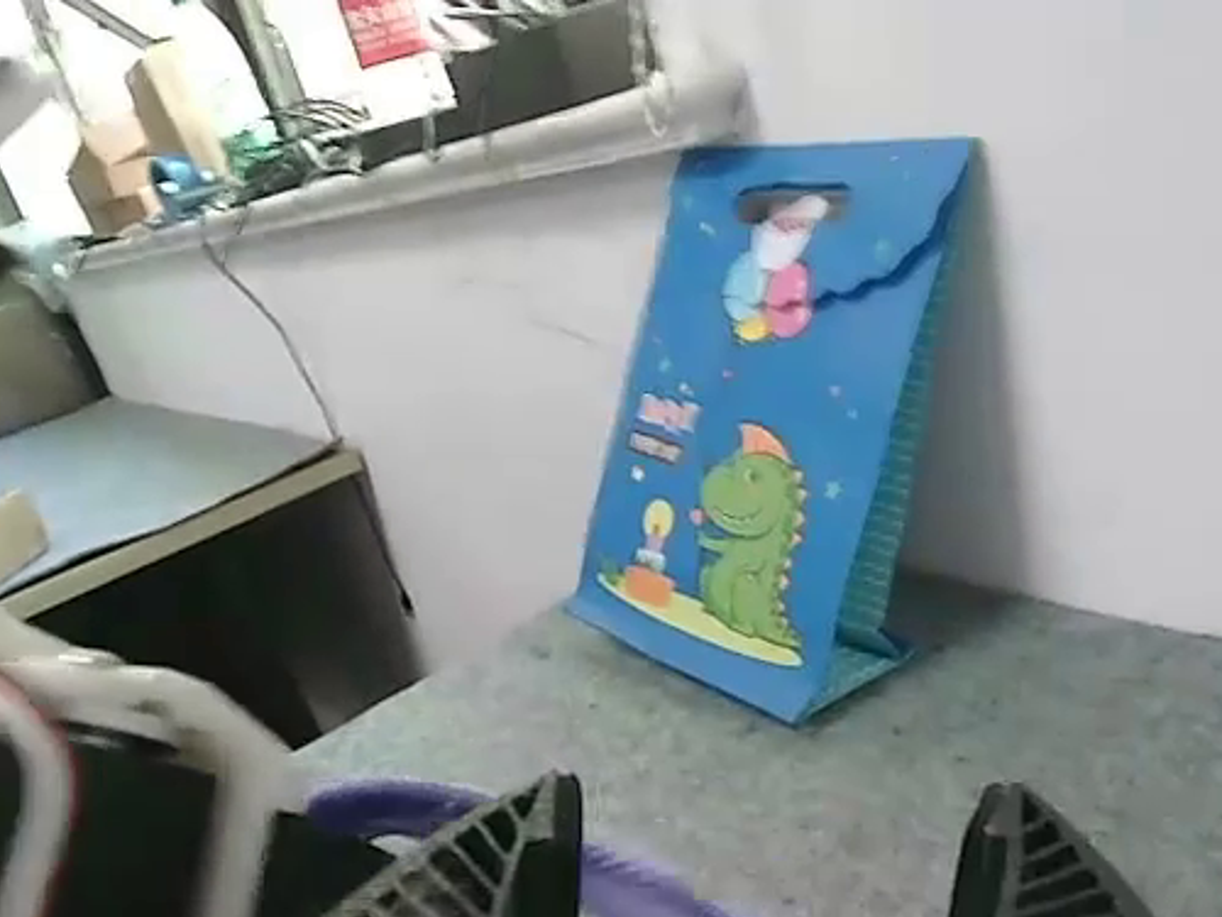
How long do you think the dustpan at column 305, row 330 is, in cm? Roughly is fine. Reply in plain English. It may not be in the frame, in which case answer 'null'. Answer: null
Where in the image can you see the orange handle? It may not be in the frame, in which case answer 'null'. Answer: null
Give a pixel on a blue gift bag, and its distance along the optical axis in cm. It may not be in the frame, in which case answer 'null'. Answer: column 790, row 419, 52 centimeters
